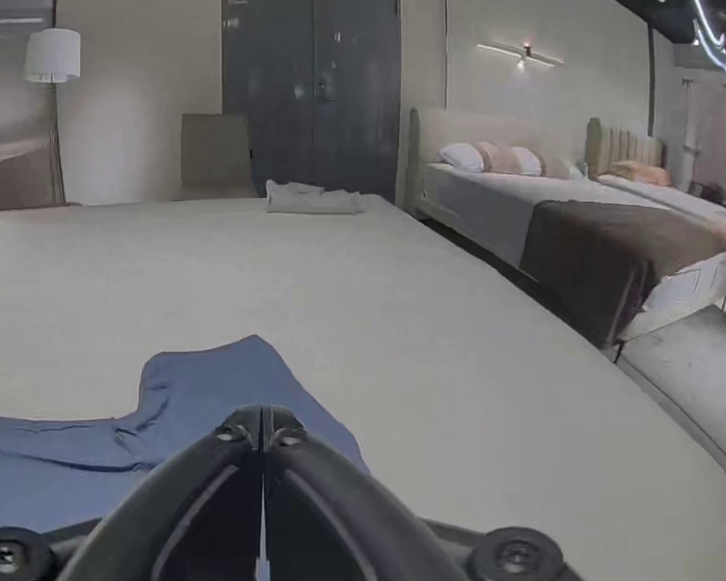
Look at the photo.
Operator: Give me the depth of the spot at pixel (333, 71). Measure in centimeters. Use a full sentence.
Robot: The distance from the camera to the spot at pixel (333, 71) is 252.3 centimeters.
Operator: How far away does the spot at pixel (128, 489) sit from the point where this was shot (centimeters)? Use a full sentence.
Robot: In this image, the depth of the spot at pixel (128, 489) is roughly 23.9 centimeters.
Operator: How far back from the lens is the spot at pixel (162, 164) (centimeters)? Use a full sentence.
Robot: The spot at pixel (162, 164) lies at roughly 238.8 centimeters from the camera.
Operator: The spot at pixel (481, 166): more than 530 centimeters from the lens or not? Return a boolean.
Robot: False
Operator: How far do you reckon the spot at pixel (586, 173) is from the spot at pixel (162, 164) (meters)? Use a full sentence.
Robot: In the real scene, the spot at pixel (586, 173) and the spot at pixel (162, 164) are separated by 4.243 meters, point to point.
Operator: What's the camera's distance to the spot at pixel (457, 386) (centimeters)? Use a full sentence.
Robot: The estimated depth of the spot at pixel (457, 386) from the camera is 44.4 centimeters.
